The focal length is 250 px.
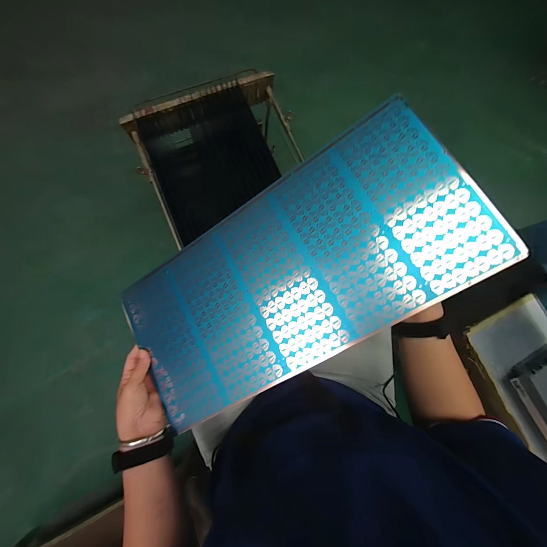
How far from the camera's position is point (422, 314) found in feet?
1.090

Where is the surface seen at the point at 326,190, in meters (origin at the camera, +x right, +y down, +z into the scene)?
(0.073, -0.114, 0.342)

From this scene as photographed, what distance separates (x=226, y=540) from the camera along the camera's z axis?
0.661ft

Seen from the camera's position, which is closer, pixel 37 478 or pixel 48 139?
pixel 37 478

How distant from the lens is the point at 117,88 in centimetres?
114.2

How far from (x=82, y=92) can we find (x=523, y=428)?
72.17 inches

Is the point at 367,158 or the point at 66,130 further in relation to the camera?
the point at 66,130

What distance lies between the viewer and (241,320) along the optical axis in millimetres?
367

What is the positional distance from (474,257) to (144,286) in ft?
1.536

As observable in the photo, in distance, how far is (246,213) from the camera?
37.6 cm

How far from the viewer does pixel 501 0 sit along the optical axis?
1.346 metres

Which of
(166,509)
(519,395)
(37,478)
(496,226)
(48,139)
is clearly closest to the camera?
(496,226)

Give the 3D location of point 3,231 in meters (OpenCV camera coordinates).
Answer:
(-1.033, -0.161, 0.955)

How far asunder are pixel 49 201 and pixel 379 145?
1.334m

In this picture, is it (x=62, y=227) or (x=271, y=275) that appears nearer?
(x=271, y=275)

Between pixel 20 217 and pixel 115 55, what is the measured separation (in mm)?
784

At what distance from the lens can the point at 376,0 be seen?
146.6 centimetres

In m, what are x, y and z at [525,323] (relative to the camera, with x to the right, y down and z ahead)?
(0.551, 0.108, 0.545)

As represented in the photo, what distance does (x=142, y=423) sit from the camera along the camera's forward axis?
13.87 inches

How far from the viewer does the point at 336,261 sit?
33.1 centimetres

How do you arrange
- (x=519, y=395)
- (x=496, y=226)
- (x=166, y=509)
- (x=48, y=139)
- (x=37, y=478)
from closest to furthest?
(x=496, y=226) → (x=166, y=509) → (x=519, y=395) → (x=37, y=478) → (x=48, y=139)

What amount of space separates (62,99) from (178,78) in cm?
55.4

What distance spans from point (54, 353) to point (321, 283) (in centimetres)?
115.9
